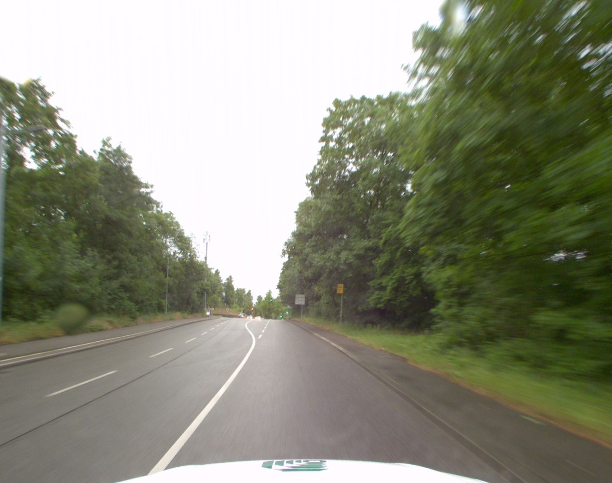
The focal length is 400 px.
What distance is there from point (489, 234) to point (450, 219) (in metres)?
1.18

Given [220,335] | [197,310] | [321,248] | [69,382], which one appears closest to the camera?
[69,382]

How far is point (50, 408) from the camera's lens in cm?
565

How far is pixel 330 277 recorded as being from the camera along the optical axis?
25.8 m

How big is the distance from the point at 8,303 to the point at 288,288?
1844 inches

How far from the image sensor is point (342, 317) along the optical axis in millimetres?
32306

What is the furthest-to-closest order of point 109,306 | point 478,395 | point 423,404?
1. point 109,306
2. point 478,395
3. point 423,404

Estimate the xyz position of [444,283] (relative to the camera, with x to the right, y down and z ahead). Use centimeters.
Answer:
(429, 135, 1252)

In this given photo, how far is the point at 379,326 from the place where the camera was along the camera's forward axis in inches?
963

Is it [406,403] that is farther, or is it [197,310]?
[197,310]

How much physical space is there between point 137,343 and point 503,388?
15804mm

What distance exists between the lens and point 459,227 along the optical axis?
11233 millimetres

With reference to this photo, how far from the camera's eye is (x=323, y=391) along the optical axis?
7.04m

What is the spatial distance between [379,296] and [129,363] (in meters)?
15.4

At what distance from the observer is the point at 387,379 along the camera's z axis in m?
7.79

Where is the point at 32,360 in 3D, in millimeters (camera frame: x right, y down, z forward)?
(-8449, 3596, 11456)

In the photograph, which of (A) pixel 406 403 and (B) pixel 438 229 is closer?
(A) pixel 406 403

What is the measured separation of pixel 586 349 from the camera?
7336 mm

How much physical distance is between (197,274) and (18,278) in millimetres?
46150

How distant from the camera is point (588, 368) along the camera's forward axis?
7207 millimetres

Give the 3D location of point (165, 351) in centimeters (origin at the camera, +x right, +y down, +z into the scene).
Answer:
(-516, 399, 1390)

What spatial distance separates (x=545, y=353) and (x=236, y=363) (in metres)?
7.41

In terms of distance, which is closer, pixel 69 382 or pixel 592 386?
pixel 592 386
